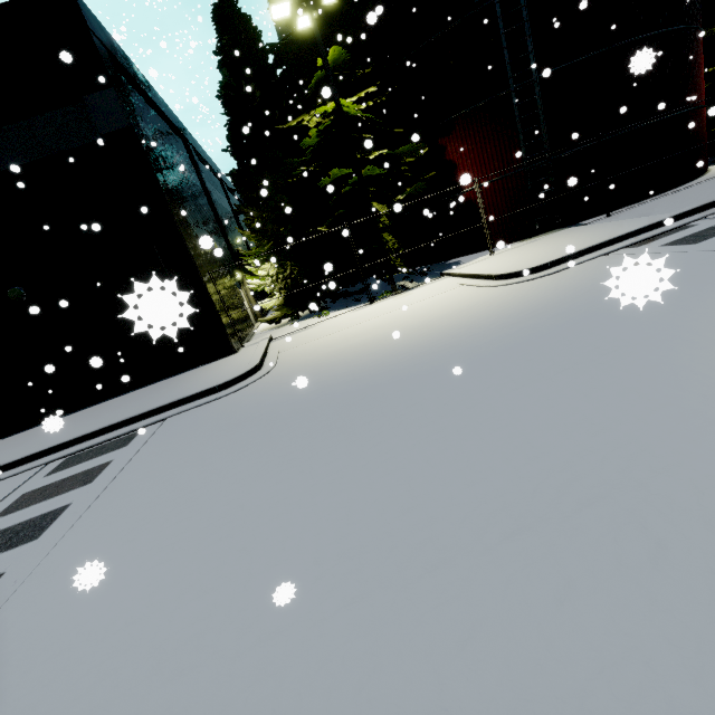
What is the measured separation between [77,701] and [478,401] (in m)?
4.52

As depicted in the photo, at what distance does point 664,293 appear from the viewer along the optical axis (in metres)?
5.89

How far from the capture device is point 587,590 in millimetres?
2145

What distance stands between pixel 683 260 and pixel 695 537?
283 inches

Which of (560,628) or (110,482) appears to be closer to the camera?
(560,628)

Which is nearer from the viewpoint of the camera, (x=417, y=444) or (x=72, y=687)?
(x=72, y=687)

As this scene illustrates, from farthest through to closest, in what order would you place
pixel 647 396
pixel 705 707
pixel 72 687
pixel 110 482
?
pixel 110 482
pixel 647 396
pixel 72 687
pixel 705 707

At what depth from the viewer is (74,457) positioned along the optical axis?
837 centimetres

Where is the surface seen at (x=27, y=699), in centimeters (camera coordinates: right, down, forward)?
(-251, 261, 272)

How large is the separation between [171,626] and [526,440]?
355cm

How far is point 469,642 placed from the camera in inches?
82.6

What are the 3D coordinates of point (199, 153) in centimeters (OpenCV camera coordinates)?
(-926, -1194, 2094)

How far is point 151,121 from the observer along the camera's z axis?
1382cm

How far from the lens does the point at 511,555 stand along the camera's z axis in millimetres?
2506

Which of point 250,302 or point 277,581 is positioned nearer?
point 277,581

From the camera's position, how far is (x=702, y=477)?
258 centimetres

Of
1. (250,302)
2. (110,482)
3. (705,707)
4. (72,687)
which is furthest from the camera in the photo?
(250,302)

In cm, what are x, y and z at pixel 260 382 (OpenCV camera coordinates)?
(-243, 63, 898)

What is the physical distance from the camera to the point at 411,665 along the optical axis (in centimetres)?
208

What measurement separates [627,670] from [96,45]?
15893mm

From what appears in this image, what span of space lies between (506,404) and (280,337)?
34.3 ft

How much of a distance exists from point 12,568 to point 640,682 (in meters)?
6.64

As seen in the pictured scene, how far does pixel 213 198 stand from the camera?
71.0 ft
